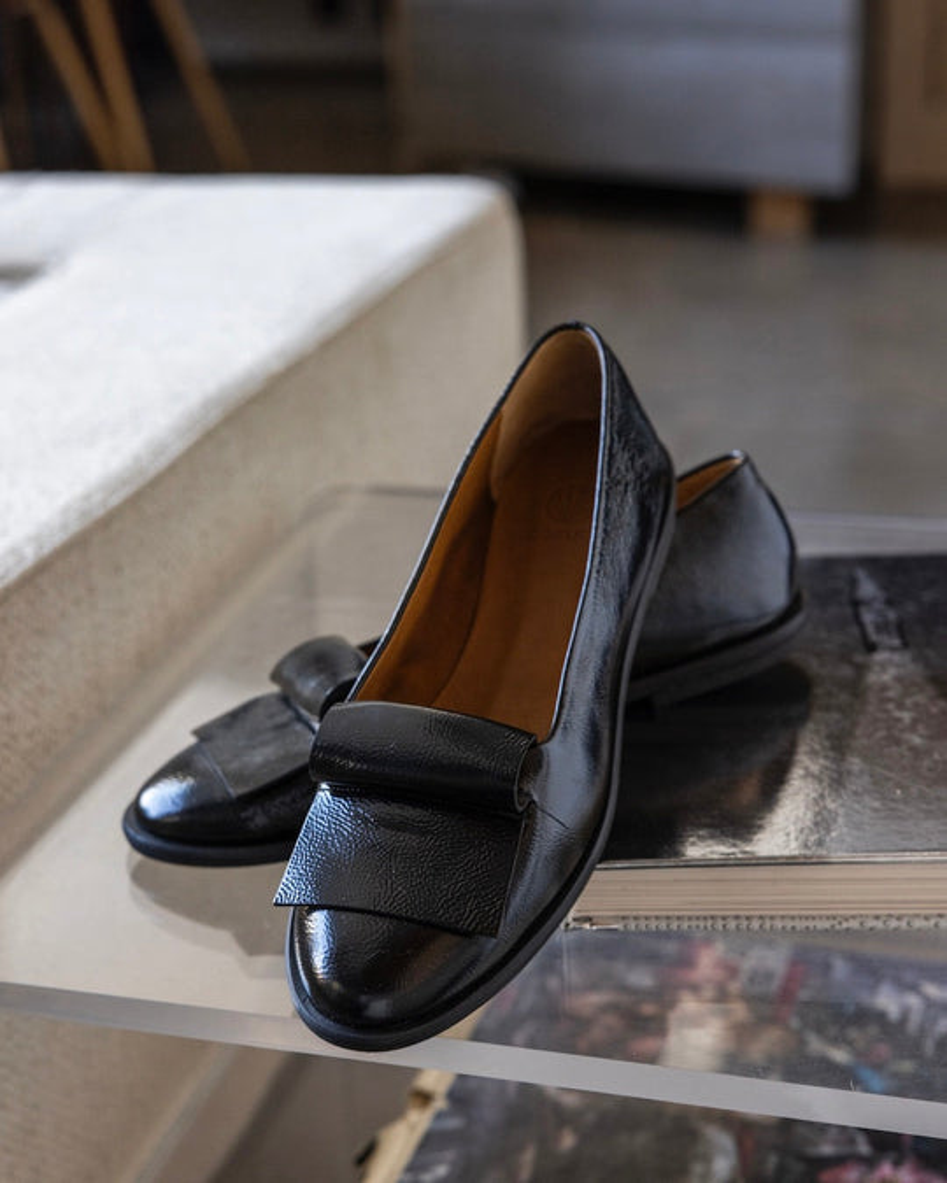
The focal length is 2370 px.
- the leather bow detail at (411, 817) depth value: 697 millimetres
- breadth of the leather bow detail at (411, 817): 76 millimetres
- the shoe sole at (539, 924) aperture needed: 76 millimetres
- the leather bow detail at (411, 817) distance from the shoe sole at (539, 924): 49 millimetres
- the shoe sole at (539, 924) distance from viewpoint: 698 millimetres
